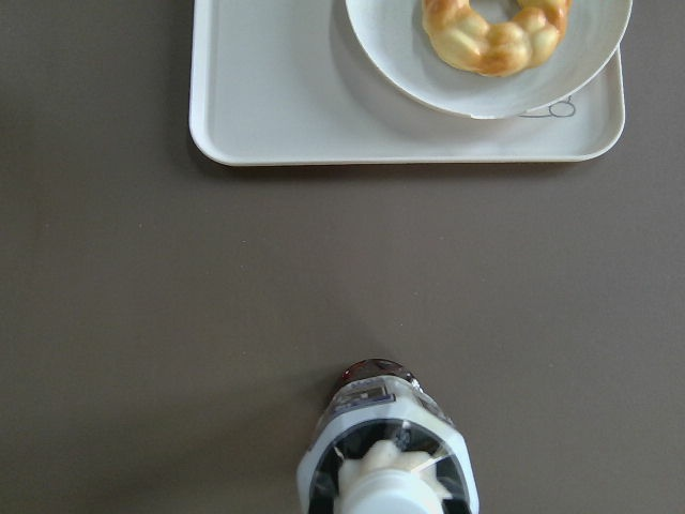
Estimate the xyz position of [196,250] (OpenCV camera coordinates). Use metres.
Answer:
(-0.107, -0.004, 0.358)

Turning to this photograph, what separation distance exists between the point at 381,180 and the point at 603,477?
249mm

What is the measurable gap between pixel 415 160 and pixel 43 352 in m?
0.300

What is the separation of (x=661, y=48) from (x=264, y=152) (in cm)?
30.1

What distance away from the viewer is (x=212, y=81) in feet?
1.219

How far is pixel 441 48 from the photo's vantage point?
13.66 inches

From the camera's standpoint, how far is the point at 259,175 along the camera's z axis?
1.192 feet

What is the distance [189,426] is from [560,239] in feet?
0.948

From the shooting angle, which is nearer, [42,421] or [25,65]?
[42,421]

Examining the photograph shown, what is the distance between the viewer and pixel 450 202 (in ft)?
1.162

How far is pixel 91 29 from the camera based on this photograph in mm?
384

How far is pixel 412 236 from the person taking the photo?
1.156 ft

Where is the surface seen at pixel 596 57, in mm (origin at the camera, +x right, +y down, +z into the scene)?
(175, -138, 343)

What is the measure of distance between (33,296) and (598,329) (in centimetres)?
40.1

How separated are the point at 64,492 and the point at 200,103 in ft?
0.951

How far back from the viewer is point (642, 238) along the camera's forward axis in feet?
1.131

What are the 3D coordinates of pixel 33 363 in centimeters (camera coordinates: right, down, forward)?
(-22.2, 7.7, 35.3)

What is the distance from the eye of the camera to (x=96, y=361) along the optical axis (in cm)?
35.1

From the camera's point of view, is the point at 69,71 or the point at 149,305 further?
the point at 69,71

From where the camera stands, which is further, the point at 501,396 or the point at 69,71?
the point at 69,71

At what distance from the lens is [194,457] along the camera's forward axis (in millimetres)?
339
